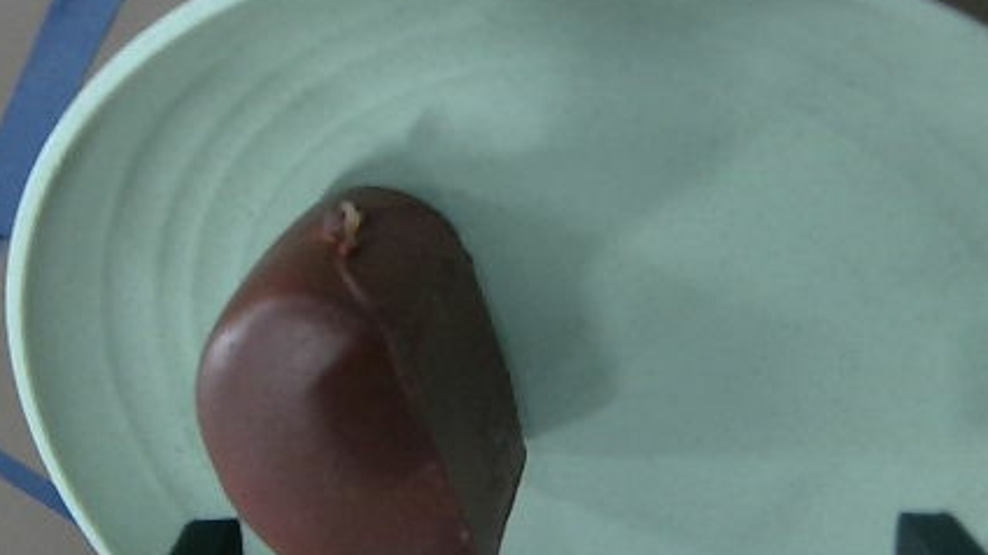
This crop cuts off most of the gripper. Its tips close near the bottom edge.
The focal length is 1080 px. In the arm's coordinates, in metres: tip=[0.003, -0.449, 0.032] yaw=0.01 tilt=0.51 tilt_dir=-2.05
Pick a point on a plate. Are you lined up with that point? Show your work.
Plate: pixel (828, 267)
Going straight down, the gripper lands at: (597, 389)
Error right in the picture ≈ 0.033 m
Error up in the picture ≈ 0.033 m
Picture right, in the arm's axes = (cos(yaw), sin(yaw)) = (cos(0.01), sin(0.01)) = (1.000, 0.010)
Picture up, in the arm's axes = (-sin(yaw), cos(yaw)) = (-0.010, 1.000)
Move = error right × picture right + error up × picture up = 0.033 × (1.000, 0.010) + 0.033 × (-0.010, 1.000) = (0.033, 0.033) m
New position = tip + move = (0.003, -0.449) + (0.033, 0.033) = (0.036, -0.416) m
Distance to move = √(0.033² + 0.033²) = 0.047 m
Lined up (within 0.02 m)? 0.047 ≥ 0.02, so no
